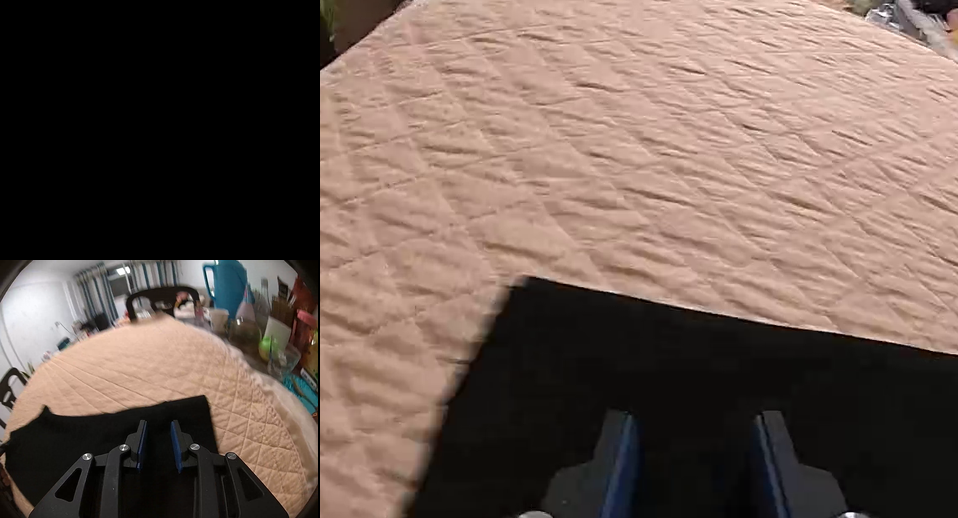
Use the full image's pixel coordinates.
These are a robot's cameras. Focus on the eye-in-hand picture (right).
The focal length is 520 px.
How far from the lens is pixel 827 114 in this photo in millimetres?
303

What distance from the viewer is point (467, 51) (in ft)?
0.886

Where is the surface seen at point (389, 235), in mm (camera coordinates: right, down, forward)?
(-88, -9, 167)

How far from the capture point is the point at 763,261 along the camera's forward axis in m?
0.194

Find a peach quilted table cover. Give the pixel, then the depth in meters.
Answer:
(656, 150), 0.232 meters

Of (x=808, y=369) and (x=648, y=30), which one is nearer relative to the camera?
(x=808, y=369)

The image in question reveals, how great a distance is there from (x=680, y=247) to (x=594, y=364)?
0.203 ft

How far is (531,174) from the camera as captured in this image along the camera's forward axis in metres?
0.204

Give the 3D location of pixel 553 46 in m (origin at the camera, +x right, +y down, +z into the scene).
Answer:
(-0.054, -0.128, 0.292)

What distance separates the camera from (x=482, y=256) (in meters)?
0.169

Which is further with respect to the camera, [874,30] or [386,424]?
[874,30]

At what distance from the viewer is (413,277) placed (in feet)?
0.515

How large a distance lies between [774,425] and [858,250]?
0.131m

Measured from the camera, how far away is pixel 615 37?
1.049ft

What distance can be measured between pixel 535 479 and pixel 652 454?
32 mm

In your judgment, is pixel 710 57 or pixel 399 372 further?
pixel 710 57

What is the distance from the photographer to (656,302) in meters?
0.169

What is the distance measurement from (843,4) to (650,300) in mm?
1727
